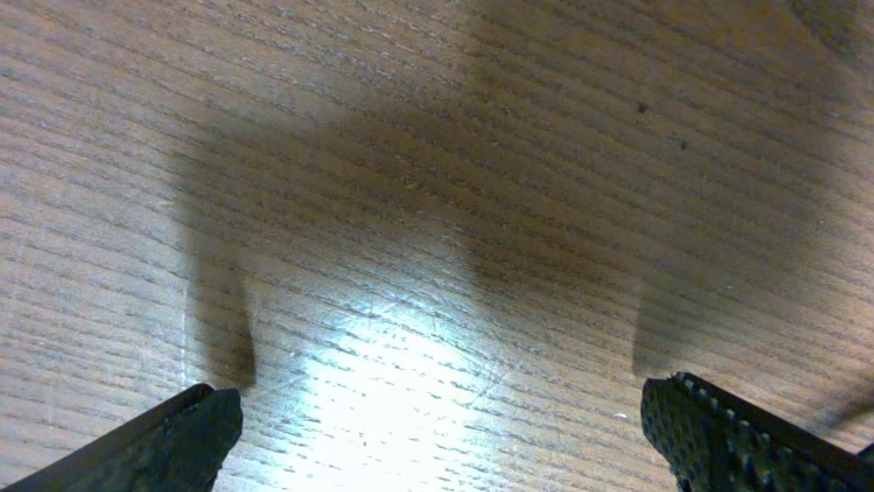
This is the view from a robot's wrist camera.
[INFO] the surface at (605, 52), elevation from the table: 0.0 cm
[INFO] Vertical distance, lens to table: 9.0 cm
